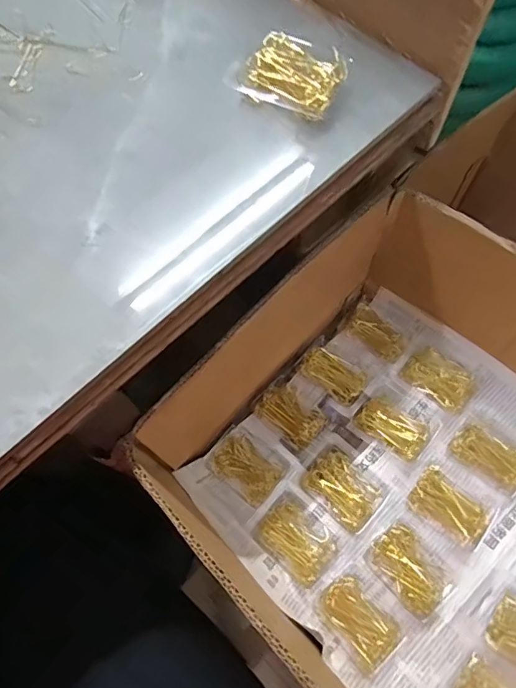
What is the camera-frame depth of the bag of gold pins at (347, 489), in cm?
49.6
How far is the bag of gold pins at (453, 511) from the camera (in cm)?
48.4
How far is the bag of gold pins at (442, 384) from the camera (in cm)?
53.3
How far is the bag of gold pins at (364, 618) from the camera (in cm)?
45.3
